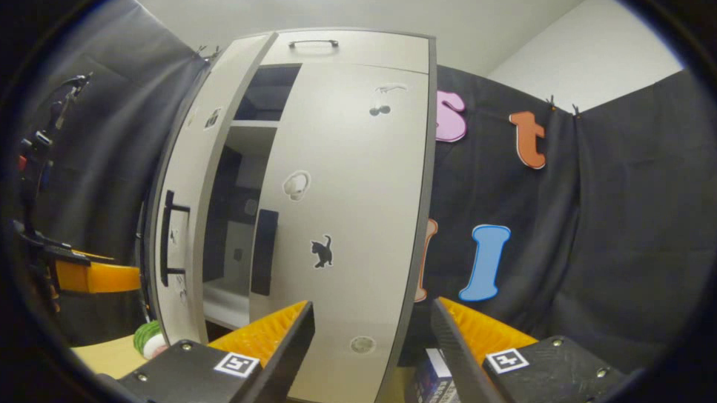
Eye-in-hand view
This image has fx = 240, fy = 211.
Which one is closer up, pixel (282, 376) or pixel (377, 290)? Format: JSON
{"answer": "pixel (282, 376)"}
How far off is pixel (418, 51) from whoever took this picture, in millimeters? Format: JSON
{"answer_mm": 419}
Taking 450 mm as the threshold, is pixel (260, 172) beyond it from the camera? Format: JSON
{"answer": true}
